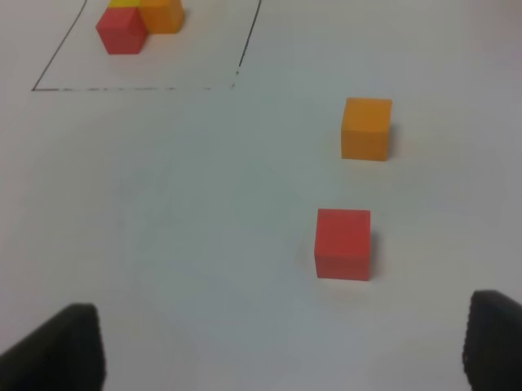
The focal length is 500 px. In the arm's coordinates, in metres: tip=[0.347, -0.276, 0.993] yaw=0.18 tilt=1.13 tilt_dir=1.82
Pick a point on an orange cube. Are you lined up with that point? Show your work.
Orange cube: pixel (366, 127)
Where the gripper would land, going straight down: below the image
Error right in the image ~ 0.069 m
Error up in the image ~ 0.269 m
Image right, in the arm's axes = (cos(yaw), sin(yaw)) = (cos(0.18), sin(0.18)) = (0.984, 0.179)
Image up, in the arm's axes = (-sin(yaw), cos(yaw)) = (-0.179, 0.984)
Move = error right * image right + error up * image up = 0.069 * (0.984, 0.179) + 0.269 * (-0.179, 0.984) = (0.020, 0.277) m
New position = tip + move = (0.347, -0.276) + (0.020, 0.277) = (0.367, 0.001) m
Distance to move = sqrt(0.020**2 + 0.277**2) = 0.278 m
Lined up (within 0.02 m)? 0.278 >= 0.02, so no
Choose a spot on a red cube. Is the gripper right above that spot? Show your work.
Red cube: pixel (342, 243)
Where the gripper would land, going straight down: below the image
Error right in the image ~ 0.035 m
Error up in the image ~ 0.157 m
Image right, in the arm's axes = (cos(yaw), sin(yaw)) = (cos(0.18), sin(0.18)) = (0.984, 0.179)
Image up, in the arm's axes = (-sin(yaw), cos(yaw)) = (-0.179, 0.984)
Move = error right * image right + error up * image up = 0.035 * (0.984, 0.179) + 0.157 * (-0.179, 0.984) = (0.006, 0.161) m
New position = tip + move = (0.347, -0.276) + (0.006, 0.161) = (0.353, -0.115) m
Distance to move = sqrt(0.006**2 + 0.161**2) = 0.161 m
Lined up (within 0.02 m)? 0.161 >= 0.02, so no
